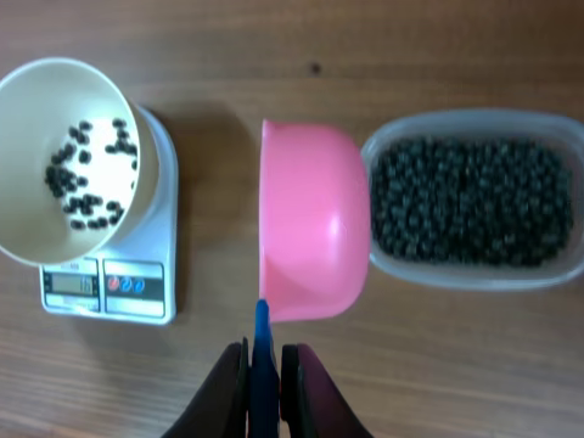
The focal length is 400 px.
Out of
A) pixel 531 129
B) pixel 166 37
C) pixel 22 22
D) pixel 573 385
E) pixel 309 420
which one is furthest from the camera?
pixel 22 22

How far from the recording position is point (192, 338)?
0.388 metres

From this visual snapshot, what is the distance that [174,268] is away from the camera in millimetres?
378

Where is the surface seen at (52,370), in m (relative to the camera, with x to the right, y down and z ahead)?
(-0.264, 0.167, 0.418)

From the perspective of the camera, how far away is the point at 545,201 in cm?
28.8

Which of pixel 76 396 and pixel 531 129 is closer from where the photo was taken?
pixel 531 129

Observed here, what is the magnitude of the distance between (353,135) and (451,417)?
0.261 metres

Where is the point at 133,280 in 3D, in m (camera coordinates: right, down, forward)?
(-0.156, 0.060, 0.378)

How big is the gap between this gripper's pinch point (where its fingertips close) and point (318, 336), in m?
0.282

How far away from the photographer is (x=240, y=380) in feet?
0.243

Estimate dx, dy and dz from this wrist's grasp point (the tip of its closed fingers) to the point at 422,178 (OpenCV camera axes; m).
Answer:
(0.103, -0.065, 0.208)

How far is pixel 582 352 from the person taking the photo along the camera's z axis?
32.7cm

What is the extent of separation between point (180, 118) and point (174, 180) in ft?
0.223

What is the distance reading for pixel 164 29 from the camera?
398 millimetres

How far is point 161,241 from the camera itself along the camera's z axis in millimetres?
369

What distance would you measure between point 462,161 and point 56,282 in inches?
15.71

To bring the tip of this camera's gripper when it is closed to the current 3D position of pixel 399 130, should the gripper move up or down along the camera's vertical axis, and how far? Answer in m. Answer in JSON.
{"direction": "up", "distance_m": 0.098}

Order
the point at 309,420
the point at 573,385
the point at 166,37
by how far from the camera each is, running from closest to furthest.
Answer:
the point at 309,420 < the point at 573,385 < the point at 166,37

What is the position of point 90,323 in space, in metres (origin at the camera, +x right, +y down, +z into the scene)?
(-0.216, 0.111, 0.410)

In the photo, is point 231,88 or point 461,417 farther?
point 231,88

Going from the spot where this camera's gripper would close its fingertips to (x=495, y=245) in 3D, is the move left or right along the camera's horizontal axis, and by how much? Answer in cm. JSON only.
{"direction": "right", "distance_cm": 15.3}

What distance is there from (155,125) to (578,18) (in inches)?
14.75

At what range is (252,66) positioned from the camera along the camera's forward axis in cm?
38.1

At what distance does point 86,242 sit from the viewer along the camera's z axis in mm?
352

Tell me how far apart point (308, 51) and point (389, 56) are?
7.4cm

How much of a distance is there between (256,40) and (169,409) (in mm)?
377

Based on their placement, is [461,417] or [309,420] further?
[461,417]
